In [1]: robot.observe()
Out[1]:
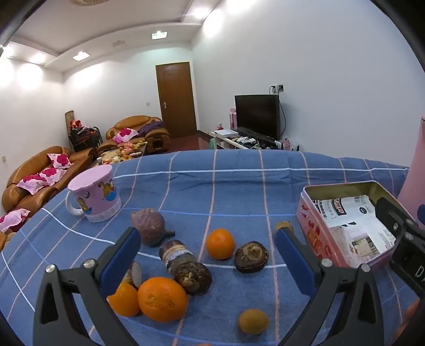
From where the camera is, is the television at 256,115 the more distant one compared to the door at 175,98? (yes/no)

No.

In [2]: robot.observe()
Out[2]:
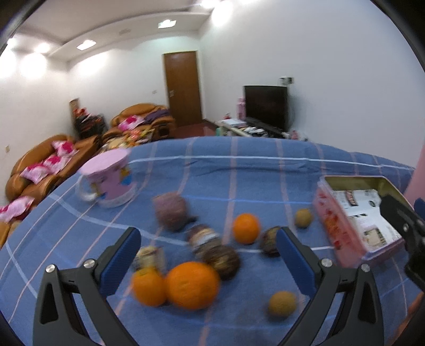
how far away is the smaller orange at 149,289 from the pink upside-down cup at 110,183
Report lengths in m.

~0.19 m.

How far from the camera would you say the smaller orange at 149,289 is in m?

~0.11 m.

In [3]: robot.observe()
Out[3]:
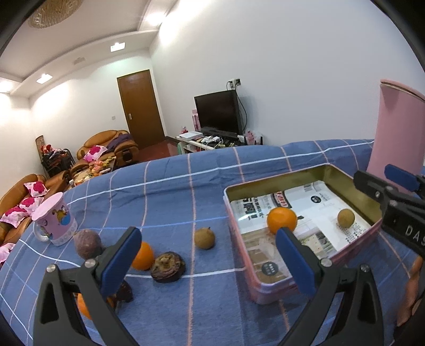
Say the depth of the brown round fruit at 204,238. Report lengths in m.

~0.19 m.

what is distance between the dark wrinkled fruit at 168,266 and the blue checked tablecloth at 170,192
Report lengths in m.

~0.15 m.

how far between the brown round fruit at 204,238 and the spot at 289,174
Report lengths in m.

~0.16 m.

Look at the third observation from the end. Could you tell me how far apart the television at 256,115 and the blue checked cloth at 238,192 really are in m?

~1.59 m.

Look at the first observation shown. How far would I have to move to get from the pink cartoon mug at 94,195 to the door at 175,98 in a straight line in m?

~4.20 m.

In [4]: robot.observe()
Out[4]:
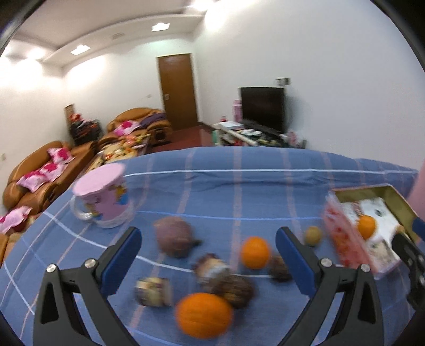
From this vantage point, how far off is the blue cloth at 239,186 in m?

~0.28 m.

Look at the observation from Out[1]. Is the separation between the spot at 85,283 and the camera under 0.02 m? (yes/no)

No.

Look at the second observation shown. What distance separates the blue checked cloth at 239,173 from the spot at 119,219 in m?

~0.22 m.

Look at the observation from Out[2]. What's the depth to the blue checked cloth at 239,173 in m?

~0.29 m.

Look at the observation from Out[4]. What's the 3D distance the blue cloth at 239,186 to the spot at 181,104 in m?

~4.17 m.

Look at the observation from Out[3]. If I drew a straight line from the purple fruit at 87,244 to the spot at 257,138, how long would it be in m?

~1.40 m.

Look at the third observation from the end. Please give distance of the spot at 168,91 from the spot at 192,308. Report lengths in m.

~4.33 m.

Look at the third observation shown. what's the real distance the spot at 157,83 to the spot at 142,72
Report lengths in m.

~0.57 m.

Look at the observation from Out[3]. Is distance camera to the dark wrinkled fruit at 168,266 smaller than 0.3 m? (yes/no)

Yes.

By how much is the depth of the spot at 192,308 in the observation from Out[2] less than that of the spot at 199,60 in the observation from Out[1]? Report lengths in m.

2.92 m.

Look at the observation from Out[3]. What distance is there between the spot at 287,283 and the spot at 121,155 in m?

~3.29 m.

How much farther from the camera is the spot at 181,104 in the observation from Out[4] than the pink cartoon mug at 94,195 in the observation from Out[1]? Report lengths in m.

3.61 m.

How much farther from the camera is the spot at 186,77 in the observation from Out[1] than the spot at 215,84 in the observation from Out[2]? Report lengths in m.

0.61 m.

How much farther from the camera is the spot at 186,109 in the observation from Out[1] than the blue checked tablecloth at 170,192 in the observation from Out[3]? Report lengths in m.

3.71 m.

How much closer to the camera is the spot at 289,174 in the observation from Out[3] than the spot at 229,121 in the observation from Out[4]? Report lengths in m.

1.95 m.

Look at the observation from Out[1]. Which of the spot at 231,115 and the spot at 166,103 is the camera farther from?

The spot at 166,103.

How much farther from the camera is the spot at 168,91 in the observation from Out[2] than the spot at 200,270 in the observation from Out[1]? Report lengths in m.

3.44 m.

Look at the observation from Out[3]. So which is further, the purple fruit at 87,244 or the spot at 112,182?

The spot at 112,182.

